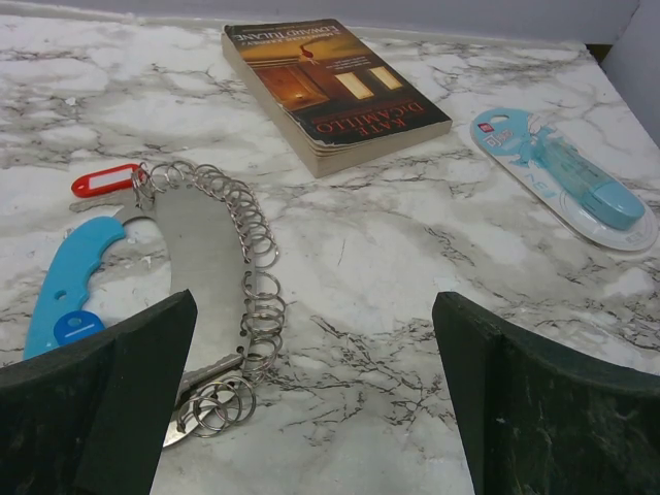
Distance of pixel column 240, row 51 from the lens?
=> 36.4 cm
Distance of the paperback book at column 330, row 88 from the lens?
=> 34.4 cm
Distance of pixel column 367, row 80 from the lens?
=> 35.9 cm
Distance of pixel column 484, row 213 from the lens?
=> 29.3 cm
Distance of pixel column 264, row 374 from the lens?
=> 21.4 cm
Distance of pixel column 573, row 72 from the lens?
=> 42.3 cm
